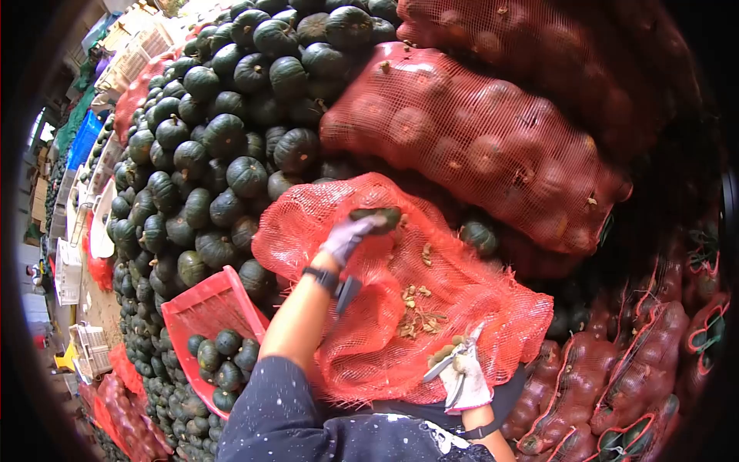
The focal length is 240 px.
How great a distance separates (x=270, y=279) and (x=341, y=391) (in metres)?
0.366

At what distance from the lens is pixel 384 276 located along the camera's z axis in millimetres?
433

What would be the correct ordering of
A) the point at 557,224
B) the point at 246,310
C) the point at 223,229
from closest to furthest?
the point at 557,224
the point at 246,310
the point at 223,229

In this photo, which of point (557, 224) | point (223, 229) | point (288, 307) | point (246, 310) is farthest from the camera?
point (223, 229)

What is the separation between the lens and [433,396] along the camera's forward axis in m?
0.397

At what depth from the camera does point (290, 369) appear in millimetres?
250

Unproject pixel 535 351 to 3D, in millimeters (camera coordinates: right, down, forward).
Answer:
(312, 245, 343)

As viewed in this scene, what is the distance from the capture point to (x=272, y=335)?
1.011 feet

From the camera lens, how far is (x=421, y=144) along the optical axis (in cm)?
43.1

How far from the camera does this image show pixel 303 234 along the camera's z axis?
453 mm

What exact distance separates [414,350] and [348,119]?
1.708ft

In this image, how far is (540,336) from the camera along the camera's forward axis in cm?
34.1

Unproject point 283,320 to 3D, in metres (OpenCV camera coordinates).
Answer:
(-0.144, 0.144, 0.322)

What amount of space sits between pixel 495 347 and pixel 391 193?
0.371 meters

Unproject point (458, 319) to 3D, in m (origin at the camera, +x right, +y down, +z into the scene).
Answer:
(0.172, 0.197, 0.457)

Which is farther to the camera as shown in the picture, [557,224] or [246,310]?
[246,310]

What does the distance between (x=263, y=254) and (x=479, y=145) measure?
0.511 m

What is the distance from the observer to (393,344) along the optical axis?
493 mm

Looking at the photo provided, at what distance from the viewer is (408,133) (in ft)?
1.394

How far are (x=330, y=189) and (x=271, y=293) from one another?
37.6 cm

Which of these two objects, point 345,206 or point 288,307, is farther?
point 345,206

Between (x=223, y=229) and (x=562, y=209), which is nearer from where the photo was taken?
(x=562, y=209)

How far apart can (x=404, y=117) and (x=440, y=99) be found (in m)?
0.079
